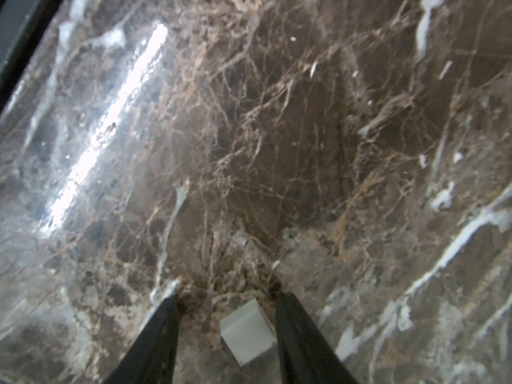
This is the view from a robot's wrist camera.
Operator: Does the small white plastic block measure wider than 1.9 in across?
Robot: No
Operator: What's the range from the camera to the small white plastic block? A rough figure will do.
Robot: Roughly 4 in
